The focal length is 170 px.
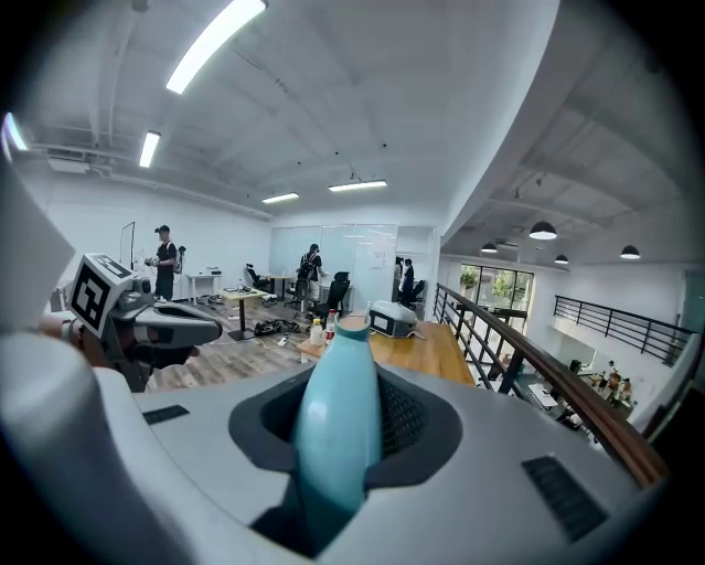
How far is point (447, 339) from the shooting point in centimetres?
117.8

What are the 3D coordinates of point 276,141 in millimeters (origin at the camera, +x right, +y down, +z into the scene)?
(-1582, -2931, 2646)

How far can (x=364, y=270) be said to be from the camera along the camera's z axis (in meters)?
4.35

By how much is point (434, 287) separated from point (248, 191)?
5.93 metres

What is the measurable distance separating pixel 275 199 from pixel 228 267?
249.0cm

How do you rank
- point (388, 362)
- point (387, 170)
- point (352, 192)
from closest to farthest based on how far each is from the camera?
1. point (388, 362)
2. point (387, 170)
3. point (352, 192)

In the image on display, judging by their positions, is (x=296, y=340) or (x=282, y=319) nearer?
(x=296, y=340)

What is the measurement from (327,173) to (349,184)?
1.34 meters

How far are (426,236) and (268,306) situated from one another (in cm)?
458.3

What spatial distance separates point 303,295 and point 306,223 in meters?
2.70

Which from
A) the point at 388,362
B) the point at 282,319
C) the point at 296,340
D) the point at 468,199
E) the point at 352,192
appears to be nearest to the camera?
the point at 388,362

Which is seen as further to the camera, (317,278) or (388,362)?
(317,278)

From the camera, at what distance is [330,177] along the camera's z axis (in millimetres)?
4004

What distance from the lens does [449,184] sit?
9.488ft

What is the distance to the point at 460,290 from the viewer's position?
19.318 feet

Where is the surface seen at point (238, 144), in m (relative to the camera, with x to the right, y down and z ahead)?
(-2.456, -2.995, 2.517)

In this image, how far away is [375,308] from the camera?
4.216 feet

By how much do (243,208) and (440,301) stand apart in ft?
20.09

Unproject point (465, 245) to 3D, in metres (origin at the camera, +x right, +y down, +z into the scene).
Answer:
(4.312, -1.405, 5.586)

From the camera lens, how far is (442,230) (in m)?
3.49

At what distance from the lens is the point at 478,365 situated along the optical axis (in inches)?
42.30

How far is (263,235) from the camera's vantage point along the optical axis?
5317 millimetres

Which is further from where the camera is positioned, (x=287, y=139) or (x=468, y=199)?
(x=287, y=139)
